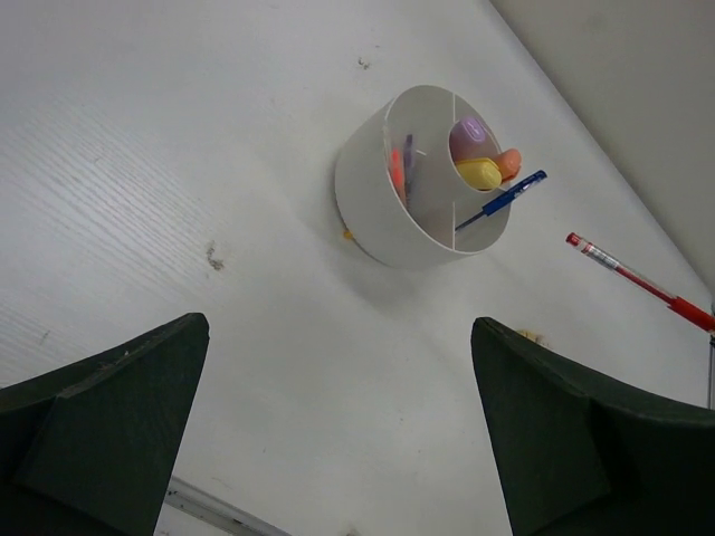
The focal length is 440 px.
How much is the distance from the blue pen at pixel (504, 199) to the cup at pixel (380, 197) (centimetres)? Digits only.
12.5
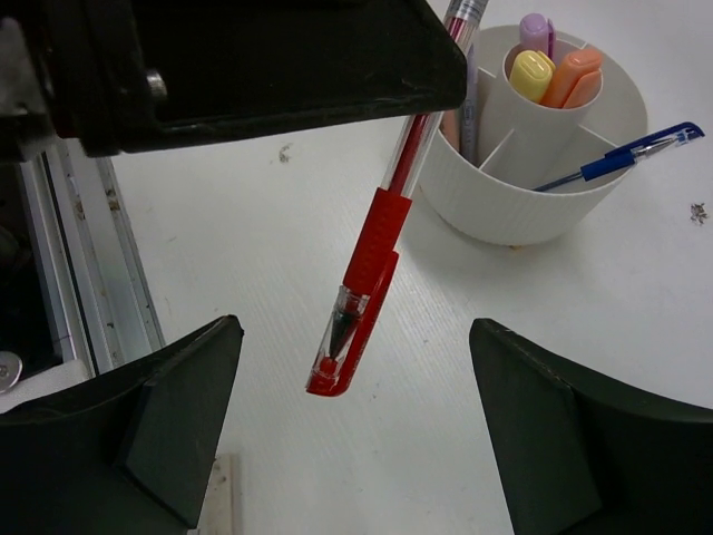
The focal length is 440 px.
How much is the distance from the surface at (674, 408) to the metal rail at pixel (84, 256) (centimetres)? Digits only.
38.2
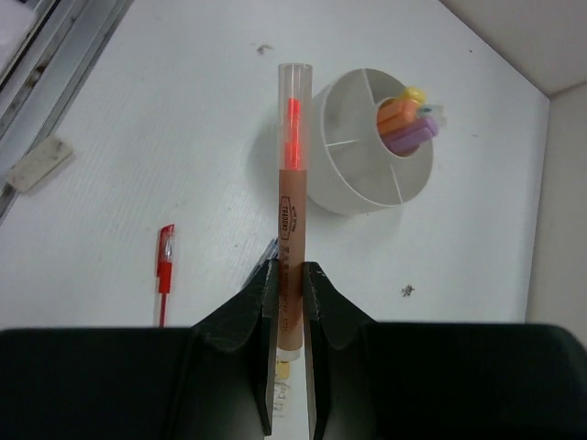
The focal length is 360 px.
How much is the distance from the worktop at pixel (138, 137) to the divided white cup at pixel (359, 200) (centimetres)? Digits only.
22.4
